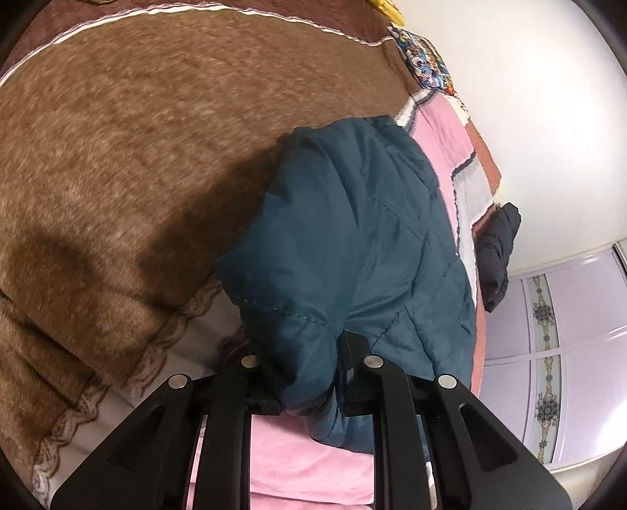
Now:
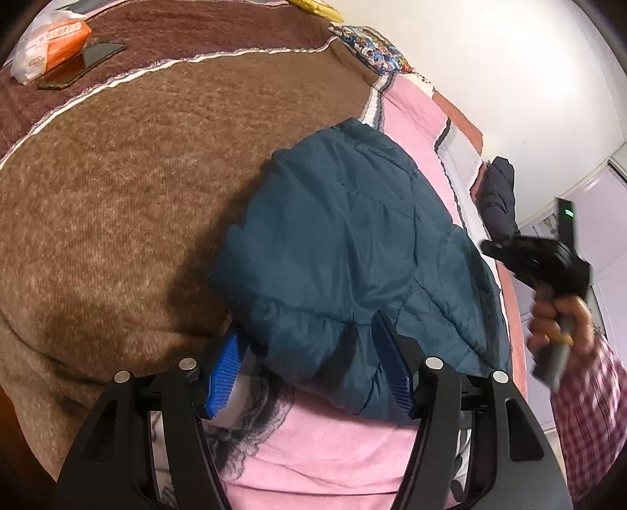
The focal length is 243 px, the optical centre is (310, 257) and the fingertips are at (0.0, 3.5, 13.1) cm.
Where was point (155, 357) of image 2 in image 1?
[107, 325]
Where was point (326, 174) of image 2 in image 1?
[354, 168]
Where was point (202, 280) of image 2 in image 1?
[179, 247]
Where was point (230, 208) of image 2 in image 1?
[232, 175]
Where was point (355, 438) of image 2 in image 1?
[296, 449]
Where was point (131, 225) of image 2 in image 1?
[119, 165]
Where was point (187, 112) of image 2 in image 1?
[218, 60]
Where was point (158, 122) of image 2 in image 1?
[184, 61]
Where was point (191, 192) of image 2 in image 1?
[194, 145]
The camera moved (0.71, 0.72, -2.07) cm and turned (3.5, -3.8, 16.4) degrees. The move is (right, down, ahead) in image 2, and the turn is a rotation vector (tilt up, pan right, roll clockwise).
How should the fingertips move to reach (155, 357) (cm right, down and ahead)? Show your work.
Match in image 1: (107, 325)
Lens distortion: too large to triangulate
Depth by eye ≈ 11.2 cm
Right of the camera ≈ -9.1 cm
Down from the camera ≈ 5.8 cm
From the fingertips = (right, down, depth) − fingertips = (-9.1, 5.8, 11.2) − (0.0, 3.5, 13.1) = (-9.1, 2.3, -1.9) cm
Would the fingertips close on that exact spot? no
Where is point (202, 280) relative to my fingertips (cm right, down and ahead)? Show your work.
Match in image 1: (179, 247)
Lens distortion: significant, but it mostly cancels in the depth
Without the rotation = (179, 247) rotated by (-3.5, 3.8, -16.4) degrees = (203, 296)
Shift in y = 296 − 280 = 16 px
Pixels from centre = 296 − 257 = 39 px
Depth = (focal length × move down − pixels from centre × move ahead) ÷ shift = (243 × 0.72 − 39 × (-2.07)) ÷ 16 = (174.96 − (-80.73)) ÷ 16 = 255.69 ÷ 16 = 16.0 cm
Right of the camera ≈ -7.7 cm
Down from the camera ≈ 1.6 cm
From the fingertips = (right, down, depth) − fingertips = (-7.7, 1.6, 16.0) − (0.0, 3.5, 13.1) = (-7.7, -1.9, 2.9) cm
Would the fingertips close on that exact spot? no
